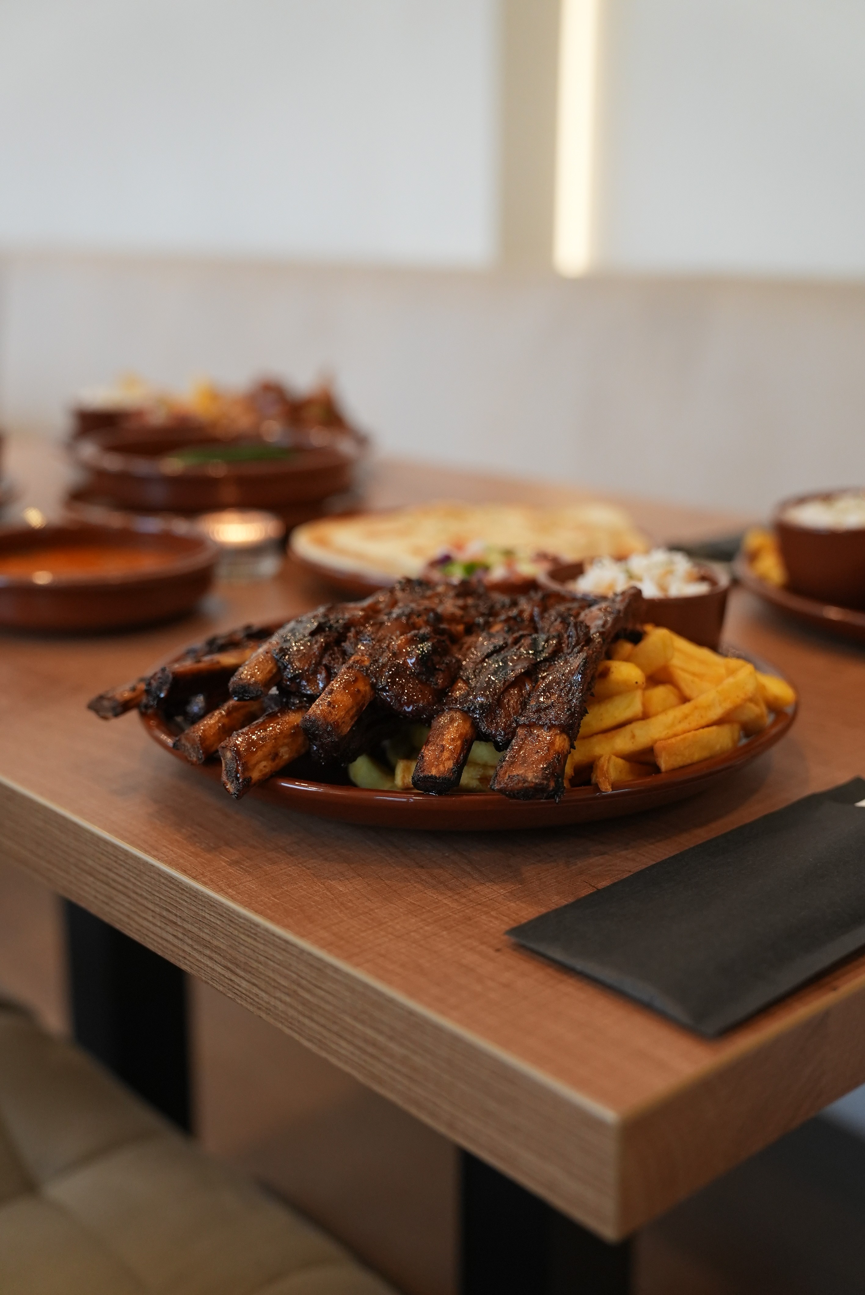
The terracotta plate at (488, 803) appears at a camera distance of 790mm.
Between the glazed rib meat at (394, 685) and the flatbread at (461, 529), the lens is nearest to the glazed rib meat.
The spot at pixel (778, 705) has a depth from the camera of 890mm.
